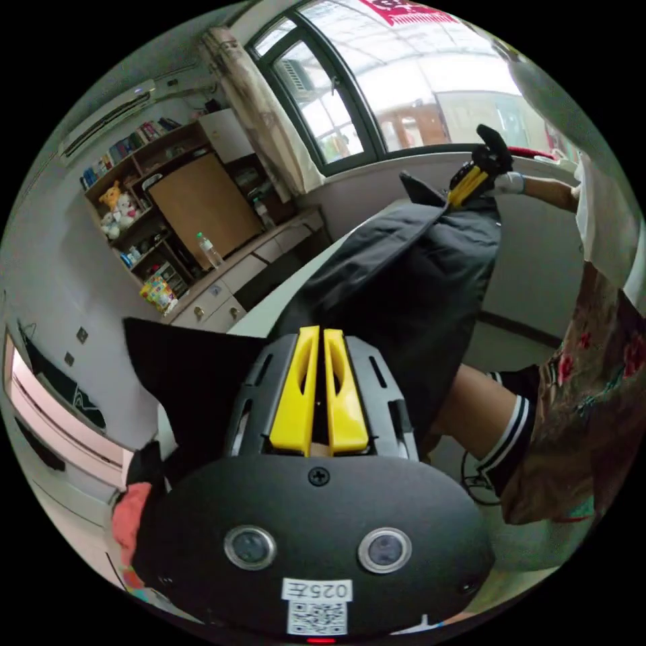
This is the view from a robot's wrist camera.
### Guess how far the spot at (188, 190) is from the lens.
About 93.3 cm.

